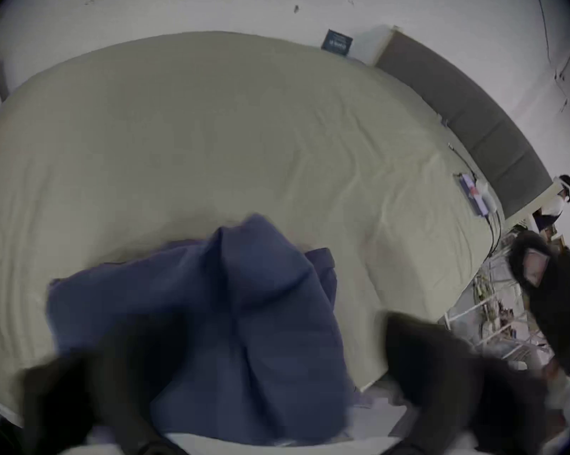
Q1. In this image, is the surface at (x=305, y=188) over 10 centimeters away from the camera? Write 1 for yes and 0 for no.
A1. 1

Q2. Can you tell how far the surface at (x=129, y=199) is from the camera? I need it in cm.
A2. 15.7 centimeters

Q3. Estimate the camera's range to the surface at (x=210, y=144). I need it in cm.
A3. 21.6 centimeters

